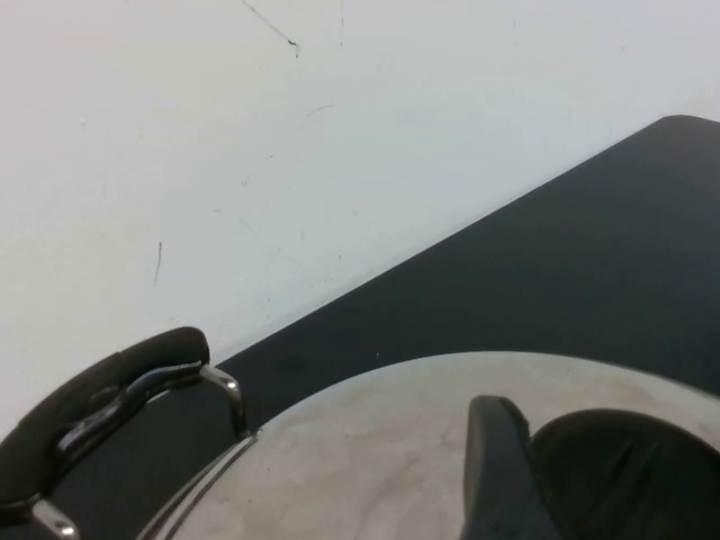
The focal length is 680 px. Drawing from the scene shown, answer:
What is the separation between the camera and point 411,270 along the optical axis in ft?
1.78

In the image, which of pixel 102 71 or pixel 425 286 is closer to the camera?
pixel 102 71

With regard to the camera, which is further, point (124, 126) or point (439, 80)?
point (439, 80)

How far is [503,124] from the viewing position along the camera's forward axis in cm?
58.1

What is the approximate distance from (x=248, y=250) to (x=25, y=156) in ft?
0.49

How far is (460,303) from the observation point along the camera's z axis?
500 millimetres

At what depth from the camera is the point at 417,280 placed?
0.53m

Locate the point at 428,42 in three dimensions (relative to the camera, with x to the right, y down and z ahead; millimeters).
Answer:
(51, -172, 485)

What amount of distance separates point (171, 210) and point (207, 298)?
6.8 cm

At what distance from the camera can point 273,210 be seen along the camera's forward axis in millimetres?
454

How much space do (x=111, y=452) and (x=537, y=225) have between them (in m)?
0.48

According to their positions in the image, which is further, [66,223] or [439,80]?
[439,80]

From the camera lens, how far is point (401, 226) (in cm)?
54.5

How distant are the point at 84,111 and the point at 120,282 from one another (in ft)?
0.33

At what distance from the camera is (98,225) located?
0.38 metres

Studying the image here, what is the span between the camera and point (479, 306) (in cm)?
49.7

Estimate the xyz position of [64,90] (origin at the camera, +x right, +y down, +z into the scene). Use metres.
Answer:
(-0.144, -0.096, 0.341)
